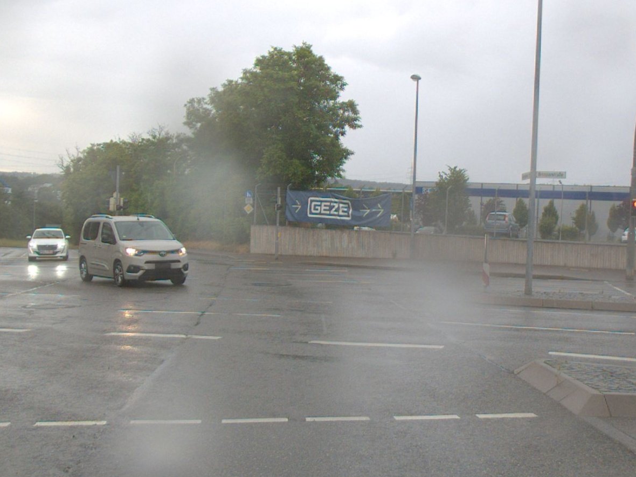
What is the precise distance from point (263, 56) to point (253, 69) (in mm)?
1627

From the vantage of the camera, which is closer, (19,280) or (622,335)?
(622,335)

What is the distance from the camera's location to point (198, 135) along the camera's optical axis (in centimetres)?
6592

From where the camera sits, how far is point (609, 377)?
829 centimetres

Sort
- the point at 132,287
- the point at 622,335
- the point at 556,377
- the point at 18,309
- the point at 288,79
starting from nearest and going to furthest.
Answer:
1. the point at 556,377
2. the point at 622,335
3. the point at 18,309
4. the point at 132,287
5. the point at 288,79

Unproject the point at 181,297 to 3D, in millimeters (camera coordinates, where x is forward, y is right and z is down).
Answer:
(19144, -2970, 1217)

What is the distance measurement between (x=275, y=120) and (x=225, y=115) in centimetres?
320

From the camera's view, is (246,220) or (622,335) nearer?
(622,335)

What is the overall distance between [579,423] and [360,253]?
3480cm

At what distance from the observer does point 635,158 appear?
102ft

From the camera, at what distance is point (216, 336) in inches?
483

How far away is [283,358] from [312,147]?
40.1 meters

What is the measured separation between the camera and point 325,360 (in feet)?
32.7

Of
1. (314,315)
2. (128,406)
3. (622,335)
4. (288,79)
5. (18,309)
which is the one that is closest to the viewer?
(128,406)

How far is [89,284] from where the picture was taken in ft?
76.3

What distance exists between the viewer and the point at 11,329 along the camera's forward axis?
514 inches

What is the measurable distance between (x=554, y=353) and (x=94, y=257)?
16289 millimetres

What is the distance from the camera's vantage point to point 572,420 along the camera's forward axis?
23.1 feet

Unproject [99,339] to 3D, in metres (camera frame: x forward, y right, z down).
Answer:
(11.92, -2.95, 1.30)

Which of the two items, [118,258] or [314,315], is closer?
[314,315]

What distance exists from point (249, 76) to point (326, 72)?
442 cm

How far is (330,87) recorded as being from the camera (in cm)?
5366

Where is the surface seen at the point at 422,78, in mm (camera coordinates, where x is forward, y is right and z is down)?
(38779, 4674, -6834)
